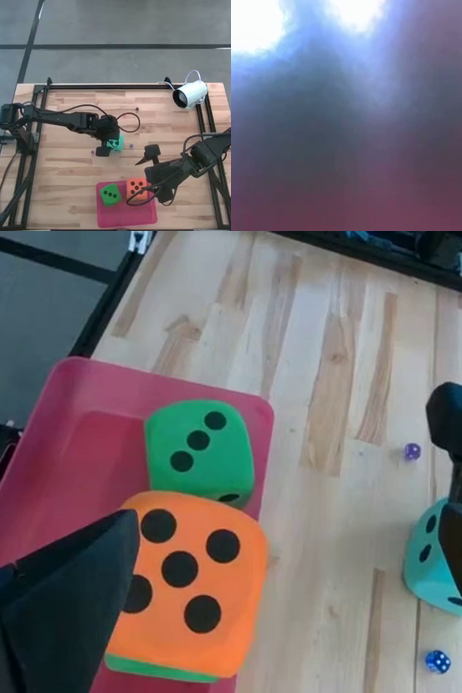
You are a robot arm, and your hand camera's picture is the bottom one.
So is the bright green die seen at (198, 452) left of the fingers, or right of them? Left
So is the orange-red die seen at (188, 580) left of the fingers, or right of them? Left
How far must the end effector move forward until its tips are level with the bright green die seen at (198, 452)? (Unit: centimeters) 19.6 centimeters
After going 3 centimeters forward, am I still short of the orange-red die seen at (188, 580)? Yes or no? Yes
